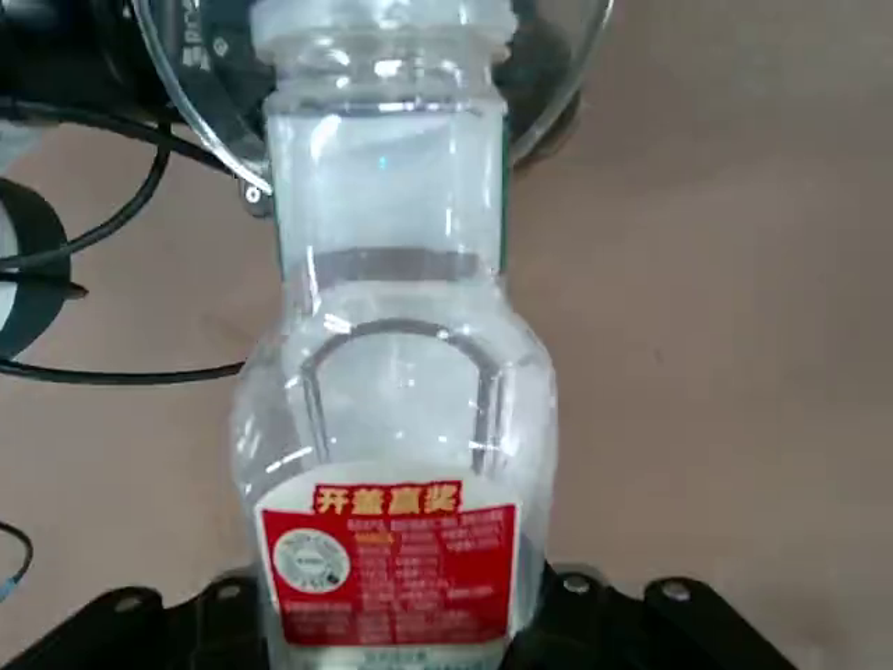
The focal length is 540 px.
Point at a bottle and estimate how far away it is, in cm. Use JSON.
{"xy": [395, 436], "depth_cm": 10.0}
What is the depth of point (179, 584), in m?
0.764
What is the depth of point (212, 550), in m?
0.726
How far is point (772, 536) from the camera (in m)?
0.521
